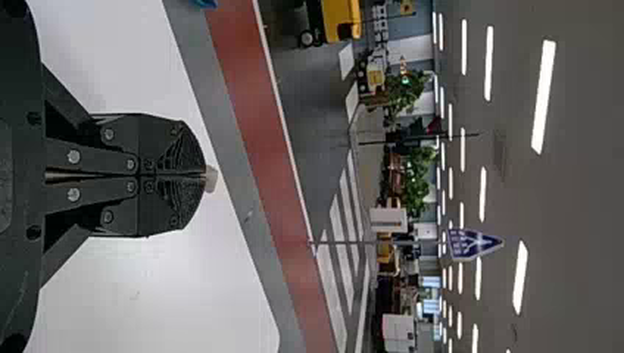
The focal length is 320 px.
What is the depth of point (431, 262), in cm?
1067.2
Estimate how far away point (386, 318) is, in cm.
793.4
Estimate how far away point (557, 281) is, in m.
3.648
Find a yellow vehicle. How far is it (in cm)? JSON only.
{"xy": [334, 15], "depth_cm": 367.5}
